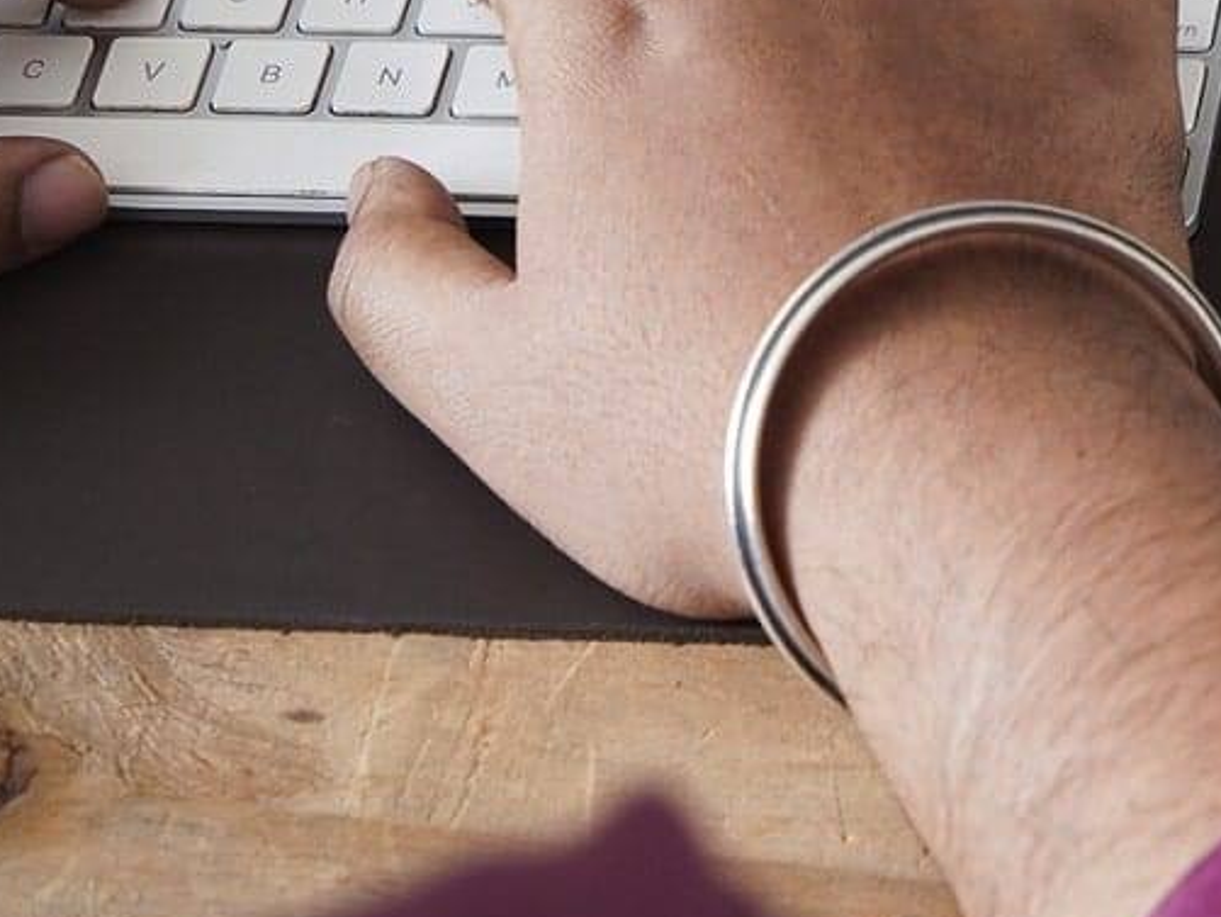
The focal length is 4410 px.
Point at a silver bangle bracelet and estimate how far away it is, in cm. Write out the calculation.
Location: (886, 256)
Edge pixels: (726, 490), (1149, 246)
Span in the image = sqrt((1149 - 726)^2 + (490 - 246)^2) = 488 px
Actual span ≈ 6.9 cm
Depth = focal length * actual span / span in the image = 4410 * 6.9 / 488 = 62.4 cm
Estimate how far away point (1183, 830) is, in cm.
55.7
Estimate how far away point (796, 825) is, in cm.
62.4
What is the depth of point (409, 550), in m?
0.662
